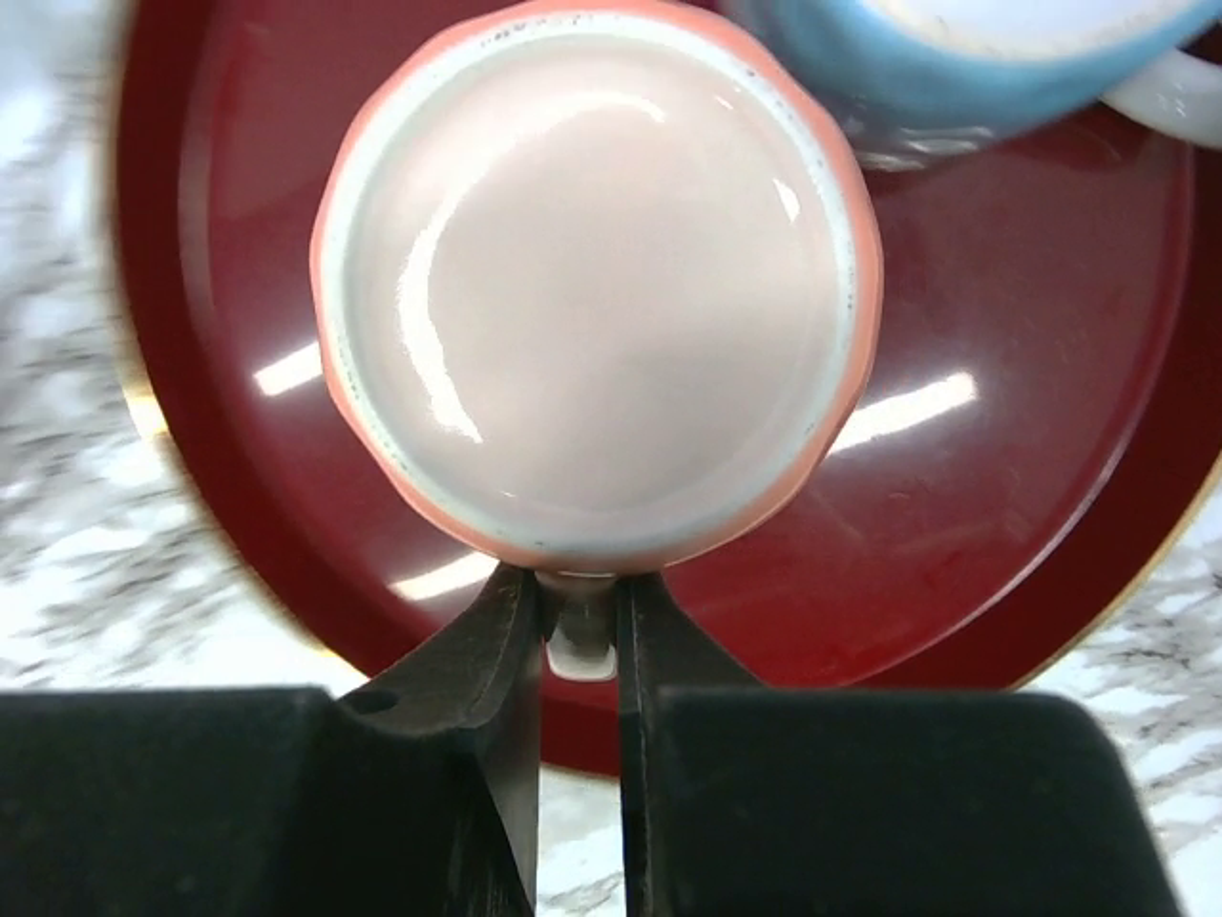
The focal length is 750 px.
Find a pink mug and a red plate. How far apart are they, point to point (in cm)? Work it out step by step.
Pink mug: at (596, 287), depth ~ 9.9 cm
Red plate: at (1070, 480), depth ~ 21.4 cm
Gap in the image plane ~ 13.7 cm
Depth gap = 21.4 - 9.9 = 11.5 cm
Straight-line distance = sqrt(gap in the image plane**2 + depth gap**2) = sqrt(13.7**2 + 11.5**2) = 17.9 cm
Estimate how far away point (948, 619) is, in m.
0.231
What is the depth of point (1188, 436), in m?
0.193
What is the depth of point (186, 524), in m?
0.258
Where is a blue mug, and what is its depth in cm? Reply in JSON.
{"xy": [955, 58], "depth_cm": 11.1}
